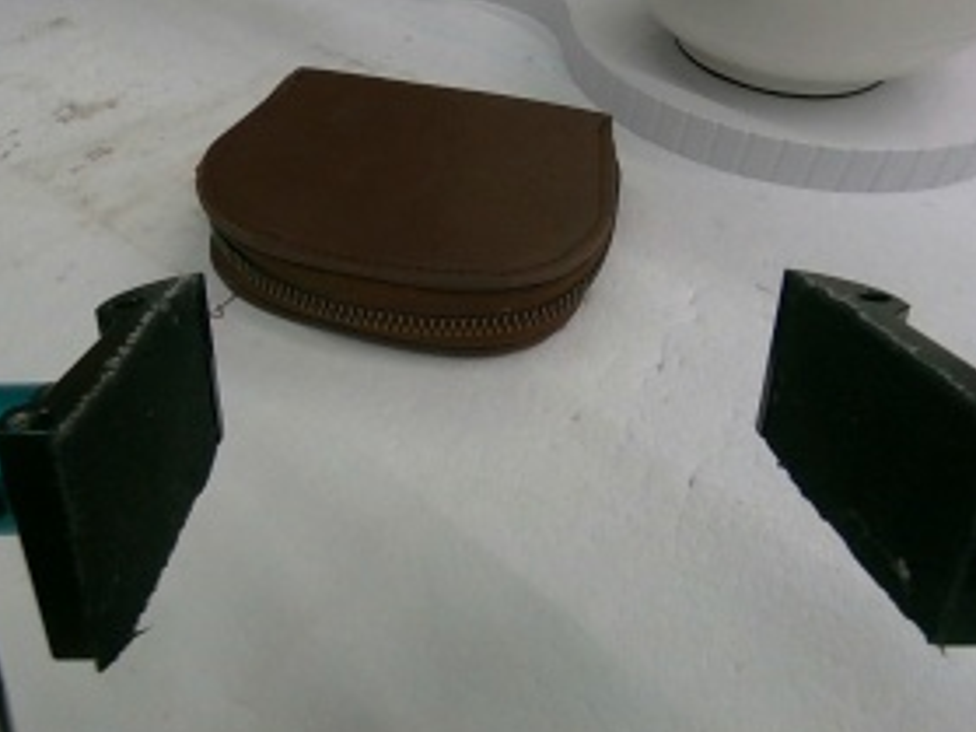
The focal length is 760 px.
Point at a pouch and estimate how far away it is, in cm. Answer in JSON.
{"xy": [407, 201], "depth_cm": 18.4}
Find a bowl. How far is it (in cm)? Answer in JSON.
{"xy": [809, 19], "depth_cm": 20.9}
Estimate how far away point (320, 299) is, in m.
0.18
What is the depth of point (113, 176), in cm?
23.7
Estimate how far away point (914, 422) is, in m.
0.08
